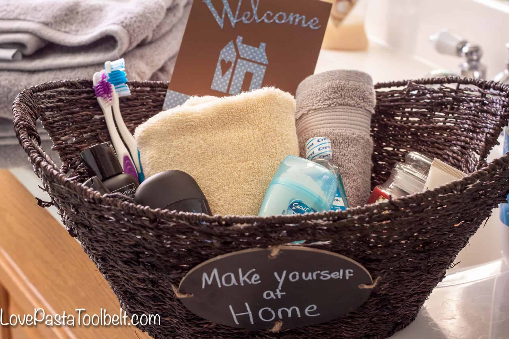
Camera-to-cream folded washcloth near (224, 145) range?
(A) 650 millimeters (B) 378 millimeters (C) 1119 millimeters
A
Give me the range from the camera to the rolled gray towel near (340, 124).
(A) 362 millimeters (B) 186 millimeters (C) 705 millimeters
C
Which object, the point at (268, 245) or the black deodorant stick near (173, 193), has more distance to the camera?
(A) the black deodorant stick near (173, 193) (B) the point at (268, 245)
A
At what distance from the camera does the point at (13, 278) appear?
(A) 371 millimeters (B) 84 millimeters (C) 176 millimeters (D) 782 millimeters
D
